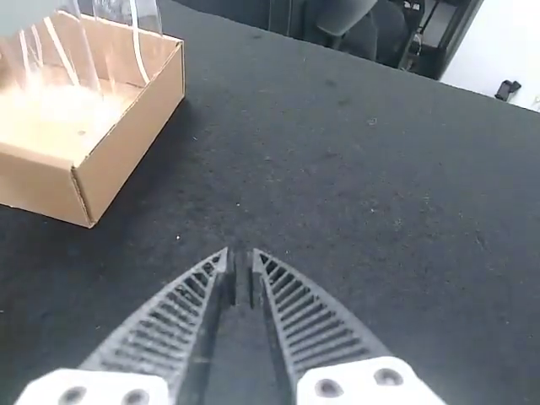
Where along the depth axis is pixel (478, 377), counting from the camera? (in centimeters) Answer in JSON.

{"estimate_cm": 19.9}

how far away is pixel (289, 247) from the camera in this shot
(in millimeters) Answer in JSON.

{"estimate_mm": 233}

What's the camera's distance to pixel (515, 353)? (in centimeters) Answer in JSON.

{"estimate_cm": 21.1}

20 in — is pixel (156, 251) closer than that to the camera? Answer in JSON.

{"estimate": true}

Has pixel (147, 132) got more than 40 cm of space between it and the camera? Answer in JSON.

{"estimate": false}

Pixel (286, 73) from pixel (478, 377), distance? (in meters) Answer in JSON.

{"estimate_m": 0.274}

